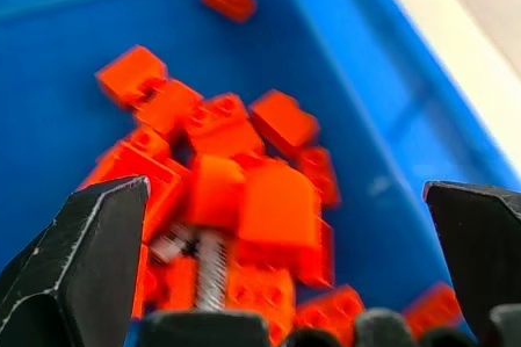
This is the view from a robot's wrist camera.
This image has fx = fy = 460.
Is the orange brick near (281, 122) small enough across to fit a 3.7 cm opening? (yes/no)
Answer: Yes
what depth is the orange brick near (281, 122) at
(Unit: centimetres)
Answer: 23.2
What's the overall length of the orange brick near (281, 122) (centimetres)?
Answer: 3.4
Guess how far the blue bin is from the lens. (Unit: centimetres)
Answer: 25.6
